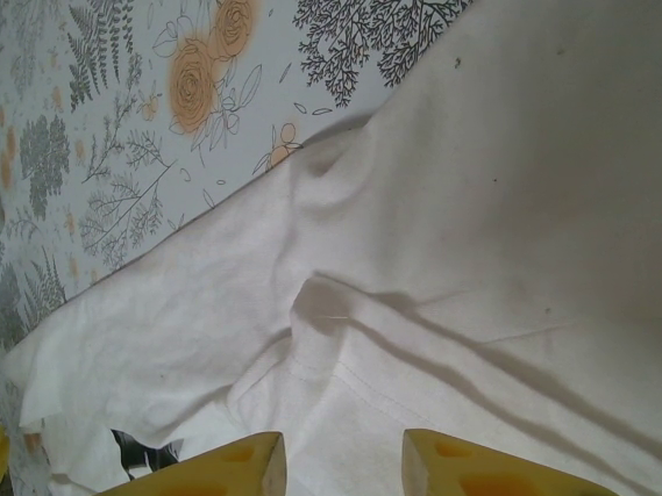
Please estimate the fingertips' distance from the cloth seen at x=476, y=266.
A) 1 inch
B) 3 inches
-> B
